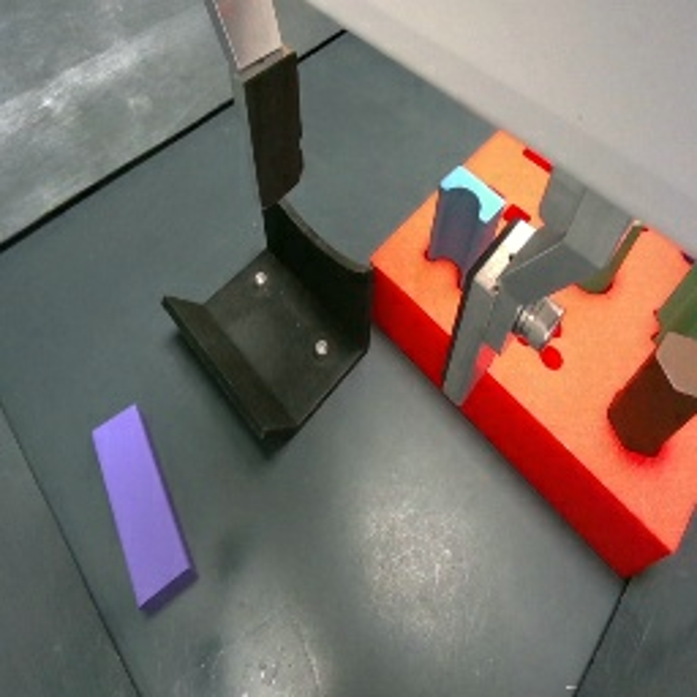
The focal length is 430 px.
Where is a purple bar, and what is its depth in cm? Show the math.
Pixel: (142, 505)
Edges: (115, 516), (170, 501)
Apparent size = √((170 − 115)² + (516 − 501)²) = 57 px
True size ≈ 3.4 cm
Depth = focal length × true size ÷ apparent size = 430 × 3.4 ÷ 57 = 25.6 cm
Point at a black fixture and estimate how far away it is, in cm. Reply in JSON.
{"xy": [273, 328], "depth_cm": 34.5}
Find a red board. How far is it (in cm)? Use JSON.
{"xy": [559, 409], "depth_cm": 26.7}
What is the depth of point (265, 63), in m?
0.145
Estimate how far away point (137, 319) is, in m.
0.356
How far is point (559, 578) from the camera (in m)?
0.270
